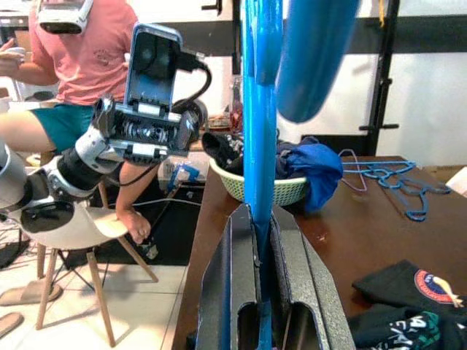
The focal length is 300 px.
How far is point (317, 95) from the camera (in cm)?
7.7
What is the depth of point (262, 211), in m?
0.087
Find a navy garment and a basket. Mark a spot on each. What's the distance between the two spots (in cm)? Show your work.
Navy garment: pixel (315, 162), depth ≈ 62.1 cm
Basket: pixel (289, 191), depth ≈ 62.2 cm
Gap in the image plane ≈ 8.3 cm
Depth gap = 62.2 - 62.1 = 0.1 cm
Straight-line distance = sqrt(gap in the image plane^2 + depth gap^2) = sqrt(8.3^2 + 0.1^2) = 8.3 cm
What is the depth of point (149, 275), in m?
1.416
